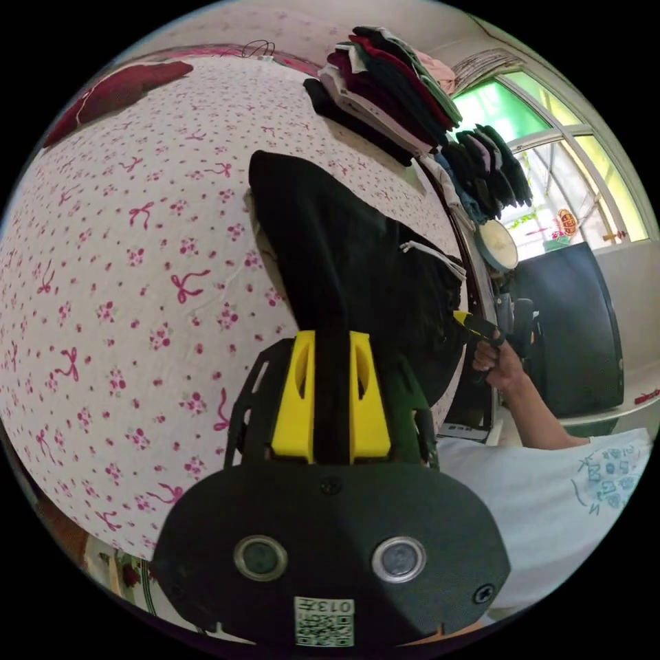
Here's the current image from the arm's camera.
Question: In terms of distance from the camera, does the point at <243, 306> exceed the point at <436, 176>?
Answer: No

Question: How far does the point at <173, 431> sit from the point at <371, 201>, in m?
Answer: The distance separating the point at <371, 201> and the point at <173, 431> is roughly 0.453 meters.

Question: Could you check which is nearer to the camera, the point at <197, 460> or the point at <398, 326>?
Answer: Of the point at <197, 460> and the point at <398, 326>, nearest the camera position is the point at <197, 460>.

Question: depth from camera for the point at <398, 202>
Measure in m.
Answer: The point at <398, 202> lies at roughly 0.397 meters from the camera.

Question: The point at <371, 201> is how far from the camera, in m?
Answer: Measured from the camera, the point at <371, 201> is 0.324 meters away.

Question: From where this photo was taken, how far away is the point at <173, 431>, in m?
Answer: The range from the camera to the point at <173, 431> is 0.116 meters.

